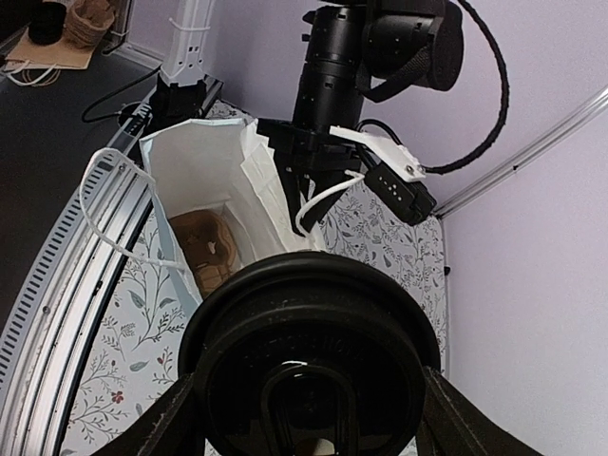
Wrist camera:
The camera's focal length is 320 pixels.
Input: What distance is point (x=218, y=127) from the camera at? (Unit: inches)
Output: 12.3 in
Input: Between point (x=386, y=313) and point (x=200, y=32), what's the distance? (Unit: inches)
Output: 18.6 in
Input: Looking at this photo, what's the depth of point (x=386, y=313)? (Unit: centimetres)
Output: 8.8 cm
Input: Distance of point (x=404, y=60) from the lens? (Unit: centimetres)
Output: 18.6 cm
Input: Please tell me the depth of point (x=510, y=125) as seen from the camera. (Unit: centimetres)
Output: 66.0 cm
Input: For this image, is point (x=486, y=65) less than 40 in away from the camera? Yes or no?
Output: Yes
